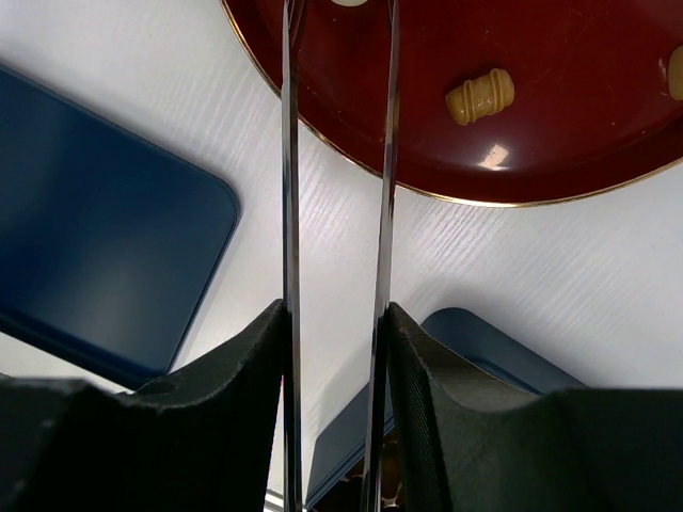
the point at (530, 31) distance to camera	8 inches
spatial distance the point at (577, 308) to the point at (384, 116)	7 inches
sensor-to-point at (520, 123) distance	9 inches
